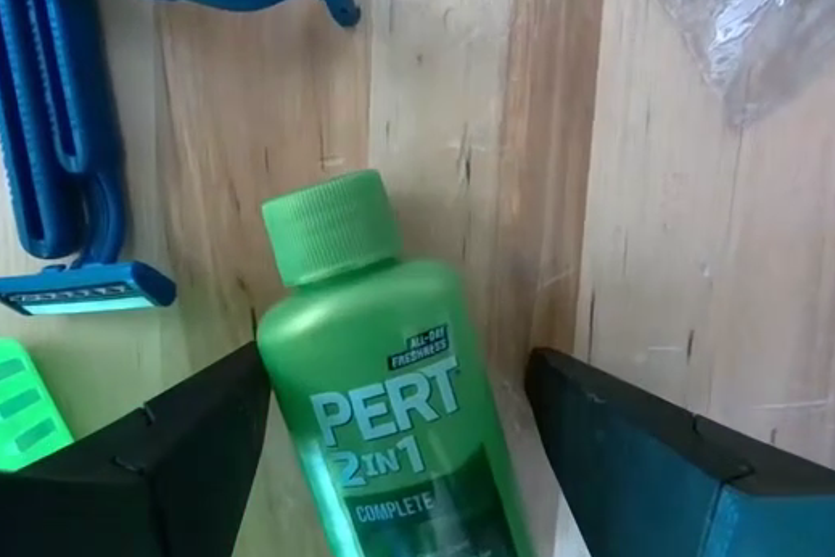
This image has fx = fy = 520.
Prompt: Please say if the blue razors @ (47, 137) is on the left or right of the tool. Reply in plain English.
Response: From the hand's current position, the blue razors @ (47, 137) is to the left.

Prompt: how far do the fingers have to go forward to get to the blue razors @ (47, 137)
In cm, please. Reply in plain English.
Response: To be level with the blue razors @ (47, 137), the gripper must still advance 1.0 centimetres.

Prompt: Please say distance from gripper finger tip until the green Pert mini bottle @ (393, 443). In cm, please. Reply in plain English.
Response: From the end effector fingertips to the green Pert mini bottle @ (393, 443) it is 2.6 centimetres.

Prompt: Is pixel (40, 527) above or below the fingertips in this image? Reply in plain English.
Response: Pixel (40, 527) appears below the fingertips in the image.

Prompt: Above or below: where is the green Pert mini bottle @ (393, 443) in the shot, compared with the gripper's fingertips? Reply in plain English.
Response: The green Pert mini bottle @ (393, 443) appears below the gripper's fingertips in the shot.

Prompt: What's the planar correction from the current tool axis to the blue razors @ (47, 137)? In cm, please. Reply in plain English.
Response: To center the blue razors @ (47, 137) on the tool axis, the gripper moves 7.1 centimetres left and 4.8 centimetres up.

